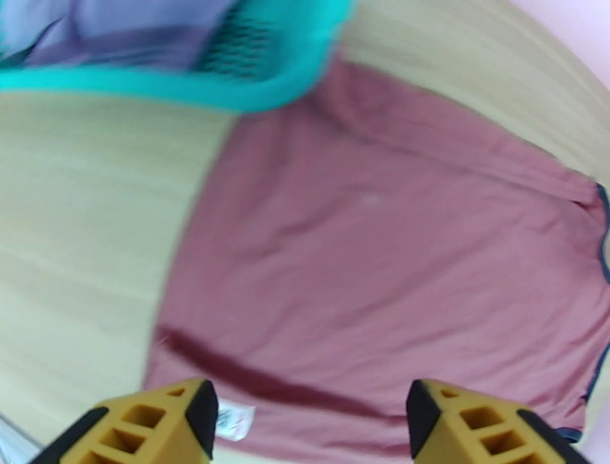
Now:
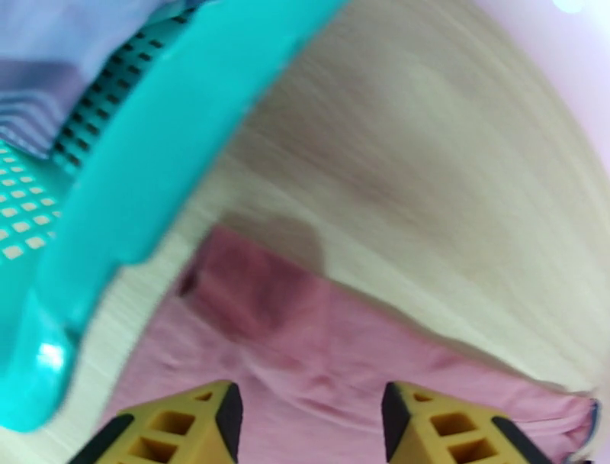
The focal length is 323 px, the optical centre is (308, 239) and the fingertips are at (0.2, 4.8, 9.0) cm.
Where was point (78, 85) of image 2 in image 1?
[202, 33]
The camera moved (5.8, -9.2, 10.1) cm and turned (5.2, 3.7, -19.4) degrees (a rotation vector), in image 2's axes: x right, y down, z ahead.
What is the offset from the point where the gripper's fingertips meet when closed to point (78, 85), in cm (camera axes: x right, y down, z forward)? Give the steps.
Same point in image 1: (202, 33)
Lens distortion: too large to triangulate
Depth ≈ 9.4 cm
Right of the camera ≈ -9.7 cm
Down from the camera ≈ -6.5 cm
Offset = (right, down, depth) - fingertips = (-9.7, -6.5, 9.4) - (0.2, 4.8, 9.0) = (-9.9, -11.3, 0.4) cm
Between the fingers? no
